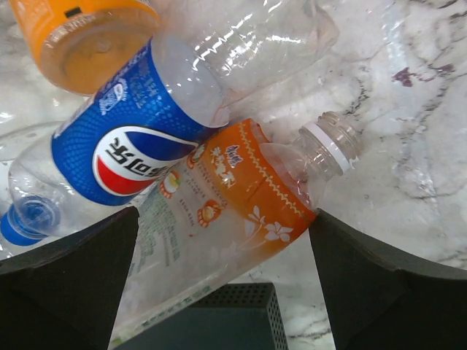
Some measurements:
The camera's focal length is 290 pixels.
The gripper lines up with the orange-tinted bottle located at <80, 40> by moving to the left.
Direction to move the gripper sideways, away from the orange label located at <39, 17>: right.
